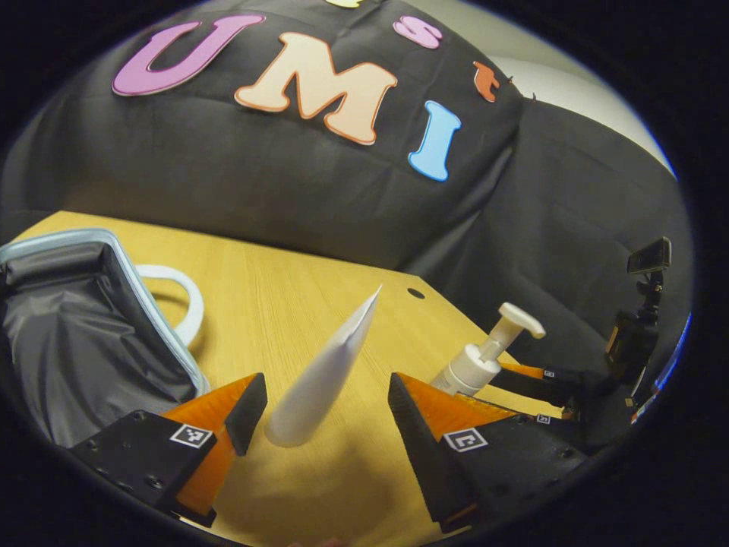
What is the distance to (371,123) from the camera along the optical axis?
1.568 ft

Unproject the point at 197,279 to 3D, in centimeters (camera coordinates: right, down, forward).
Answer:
(-23.5, 0.8, 28.6)

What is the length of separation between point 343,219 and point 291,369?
1.501ft

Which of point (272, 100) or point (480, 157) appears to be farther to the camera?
point (480, 157)

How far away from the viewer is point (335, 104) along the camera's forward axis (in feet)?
1.355

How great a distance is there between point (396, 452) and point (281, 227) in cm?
52.8

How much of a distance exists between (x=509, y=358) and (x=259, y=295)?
65.8cm

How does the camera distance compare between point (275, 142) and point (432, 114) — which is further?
point (432, 114)

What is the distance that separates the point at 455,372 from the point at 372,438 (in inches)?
4.00

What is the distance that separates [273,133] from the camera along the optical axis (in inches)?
15.51

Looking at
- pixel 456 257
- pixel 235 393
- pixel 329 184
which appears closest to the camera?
pixel 235 393

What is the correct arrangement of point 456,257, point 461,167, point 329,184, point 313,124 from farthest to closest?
point 456,257 → point 461,167 → point 329,184 → point 313,124

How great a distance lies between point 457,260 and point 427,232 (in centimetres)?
19.6

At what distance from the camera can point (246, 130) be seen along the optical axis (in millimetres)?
363

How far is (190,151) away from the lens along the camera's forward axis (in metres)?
0.332

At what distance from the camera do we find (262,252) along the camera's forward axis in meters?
0.485

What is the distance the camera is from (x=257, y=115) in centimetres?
35.4

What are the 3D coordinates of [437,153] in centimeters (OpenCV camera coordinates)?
(22.6, -39.8, 61.2)

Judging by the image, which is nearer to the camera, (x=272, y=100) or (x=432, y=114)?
(x=272, y=100)

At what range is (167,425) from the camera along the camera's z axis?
0.163ft

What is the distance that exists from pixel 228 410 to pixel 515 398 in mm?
506

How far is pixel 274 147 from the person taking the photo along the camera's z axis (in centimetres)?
41.3

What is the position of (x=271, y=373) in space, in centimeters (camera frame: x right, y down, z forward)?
(-8.5, 10.7, 19.8)
